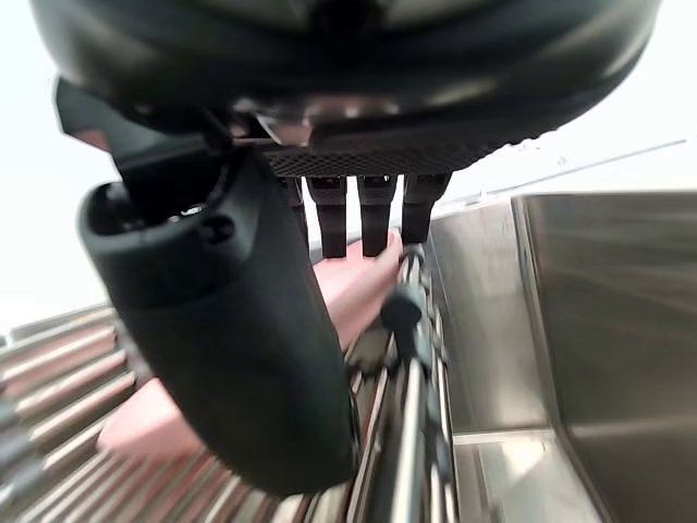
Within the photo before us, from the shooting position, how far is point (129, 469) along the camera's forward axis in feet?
0.451

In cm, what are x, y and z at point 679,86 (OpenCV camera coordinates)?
(31.4, -17.5, 30.5)

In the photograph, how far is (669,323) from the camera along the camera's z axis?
0.142m

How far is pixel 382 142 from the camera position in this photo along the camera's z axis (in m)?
0.061

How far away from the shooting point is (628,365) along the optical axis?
0.561 ft

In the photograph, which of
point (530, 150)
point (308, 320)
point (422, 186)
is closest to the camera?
point (308, 320)

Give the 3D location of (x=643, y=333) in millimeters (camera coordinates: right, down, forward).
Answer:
(140, 32, 157)

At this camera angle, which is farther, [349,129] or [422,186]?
[422,186]

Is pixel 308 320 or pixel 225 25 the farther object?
pixel 308 320

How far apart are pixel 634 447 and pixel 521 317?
101mm

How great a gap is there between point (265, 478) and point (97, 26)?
82 mm

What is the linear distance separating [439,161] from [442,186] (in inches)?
2.33

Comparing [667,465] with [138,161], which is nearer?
[138,161]

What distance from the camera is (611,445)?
0.198m

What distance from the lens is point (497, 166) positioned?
35.5 cm

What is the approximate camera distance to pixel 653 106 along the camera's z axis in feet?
1.030

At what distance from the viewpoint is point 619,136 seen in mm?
326

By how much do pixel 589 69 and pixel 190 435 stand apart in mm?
174

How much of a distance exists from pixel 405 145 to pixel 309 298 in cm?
3.5

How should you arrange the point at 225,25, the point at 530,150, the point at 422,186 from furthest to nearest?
the point at 530,150 → the point at 422,186 → the point at 225,25

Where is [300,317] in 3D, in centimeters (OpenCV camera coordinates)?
(-1.0, 0.9, 6.1)

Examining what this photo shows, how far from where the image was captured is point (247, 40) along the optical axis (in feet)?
0.128

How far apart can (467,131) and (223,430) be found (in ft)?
0.234
